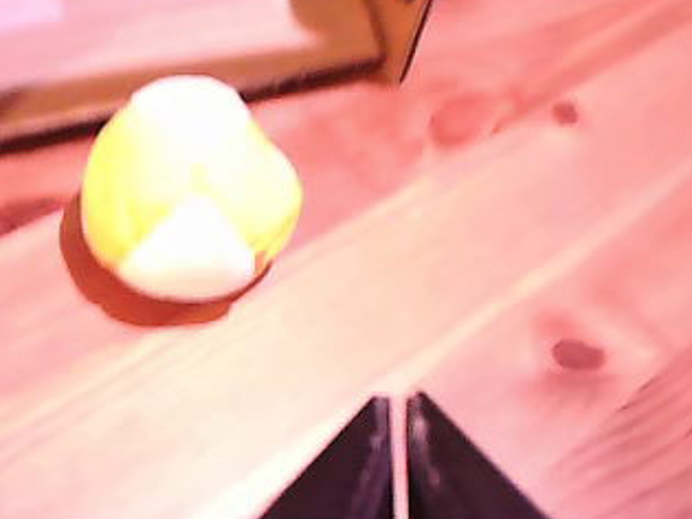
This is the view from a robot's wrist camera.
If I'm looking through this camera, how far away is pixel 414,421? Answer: 4.8in
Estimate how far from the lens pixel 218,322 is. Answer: 10.8in
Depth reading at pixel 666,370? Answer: 11.8in
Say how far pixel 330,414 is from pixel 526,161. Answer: 4.8in
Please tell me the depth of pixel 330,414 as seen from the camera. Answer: 10.5in
